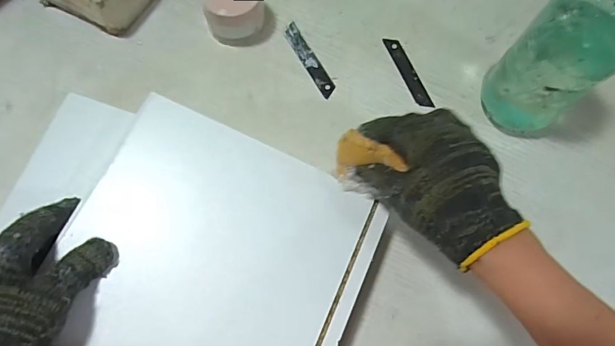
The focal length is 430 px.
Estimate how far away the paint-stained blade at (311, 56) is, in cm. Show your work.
Endpoints: (287, 25), (331, 94)
Real span ≈ 8.9 cm
Apparent span = √((331 − 287)² + (94 − 25)²) = 82 px
Depth = focal length × real span / apparent span = 430 × 8.9 / 82 = 46.7 cm
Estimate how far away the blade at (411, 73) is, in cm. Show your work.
Endpoints: (389, 39), (426, 107)
Real span ≈ 8.6 cm
Apparent span = √((426 − 389)² + (107 − 39)²) = 77 px
Depth = focal length × real span / apparent span = 430 × 8.6 / 77 = 48.0 cm
